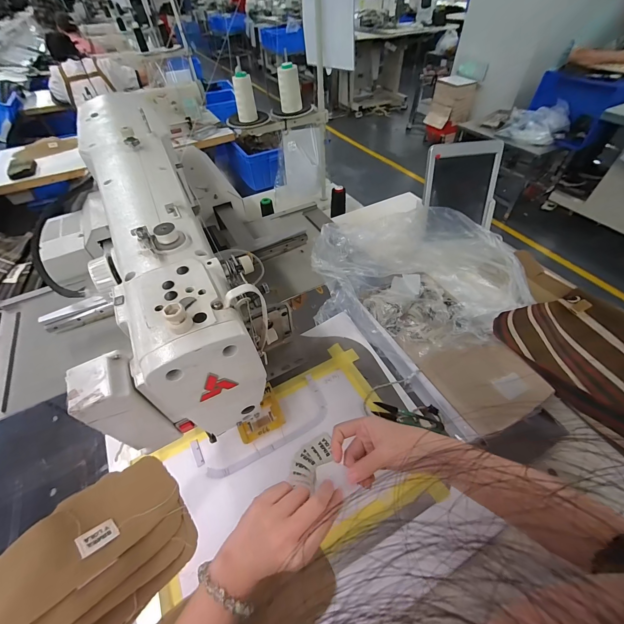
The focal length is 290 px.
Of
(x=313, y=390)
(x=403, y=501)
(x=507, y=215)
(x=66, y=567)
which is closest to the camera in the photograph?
(x=66, y=567)

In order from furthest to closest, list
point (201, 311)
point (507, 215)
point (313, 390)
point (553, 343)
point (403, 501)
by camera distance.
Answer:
point (507, 215) > point (553, 343) > point (313, 390) > point (403, 501) > point (201, 311)

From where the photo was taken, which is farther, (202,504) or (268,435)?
(268,435)

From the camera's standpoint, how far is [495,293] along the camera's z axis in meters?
0.625

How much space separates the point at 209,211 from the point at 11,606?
72.5 centimetres

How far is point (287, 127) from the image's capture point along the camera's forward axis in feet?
2.947

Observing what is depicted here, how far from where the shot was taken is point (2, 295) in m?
0.711

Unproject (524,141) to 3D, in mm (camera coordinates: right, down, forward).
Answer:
(1408, -1128, 1994)

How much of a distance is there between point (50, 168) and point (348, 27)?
1.587 m

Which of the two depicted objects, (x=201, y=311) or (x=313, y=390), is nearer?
(x=201, y=311)

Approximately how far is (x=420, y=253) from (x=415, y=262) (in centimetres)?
2.1

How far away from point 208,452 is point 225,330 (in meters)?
0.267

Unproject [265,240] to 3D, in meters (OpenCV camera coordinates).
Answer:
(-0.107, -0.162, 0.667)

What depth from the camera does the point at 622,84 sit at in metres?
1.639

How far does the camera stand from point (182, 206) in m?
0.393

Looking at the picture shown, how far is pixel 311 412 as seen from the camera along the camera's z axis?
46.7 cm

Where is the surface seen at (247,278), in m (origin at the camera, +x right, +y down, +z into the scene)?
(-0.124, -0.064, 0.563)

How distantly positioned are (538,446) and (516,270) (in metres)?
0.317

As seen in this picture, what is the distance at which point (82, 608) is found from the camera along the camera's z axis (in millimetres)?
299

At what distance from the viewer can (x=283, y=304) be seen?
0.469m

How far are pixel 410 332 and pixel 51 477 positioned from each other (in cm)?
61.5

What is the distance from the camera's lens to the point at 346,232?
56.2cm

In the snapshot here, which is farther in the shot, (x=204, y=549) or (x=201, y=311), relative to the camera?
(x=204, y=549)
